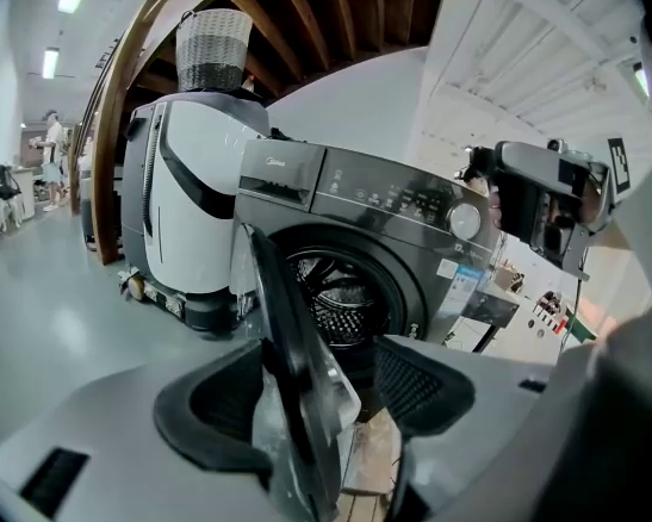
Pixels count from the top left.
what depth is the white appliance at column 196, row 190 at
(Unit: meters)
0.534 m
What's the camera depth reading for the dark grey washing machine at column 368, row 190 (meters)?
0.311 m
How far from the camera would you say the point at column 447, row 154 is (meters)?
3.413 m
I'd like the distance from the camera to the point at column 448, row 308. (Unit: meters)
0.344 m
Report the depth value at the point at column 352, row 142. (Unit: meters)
1.532 m
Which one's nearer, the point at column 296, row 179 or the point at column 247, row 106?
The point at column 296, row 179
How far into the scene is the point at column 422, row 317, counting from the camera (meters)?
0.365 m
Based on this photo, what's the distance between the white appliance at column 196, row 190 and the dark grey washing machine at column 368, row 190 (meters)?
0.603 m
